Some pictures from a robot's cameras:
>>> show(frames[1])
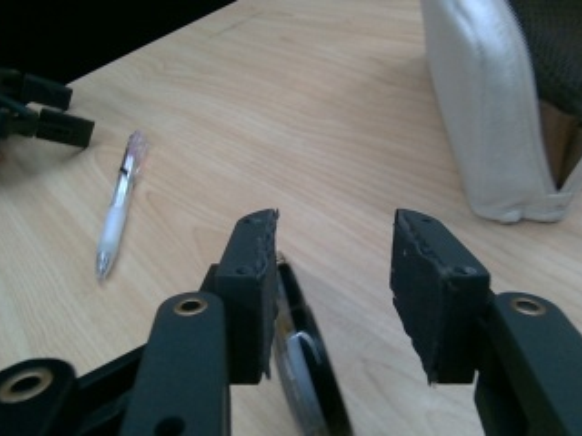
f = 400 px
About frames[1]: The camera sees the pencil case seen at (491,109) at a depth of 155 mm.
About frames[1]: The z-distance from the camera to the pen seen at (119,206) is 260 mm.
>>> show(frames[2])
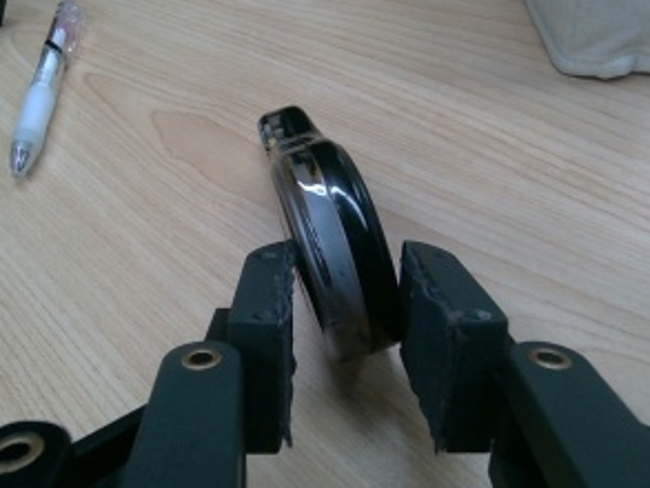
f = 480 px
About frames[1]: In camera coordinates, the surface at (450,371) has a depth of 76 mm.
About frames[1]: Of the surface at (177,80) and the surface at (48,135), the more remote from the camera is the surface at (177,80).
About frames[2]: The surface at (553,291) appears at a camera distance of 124 mm.
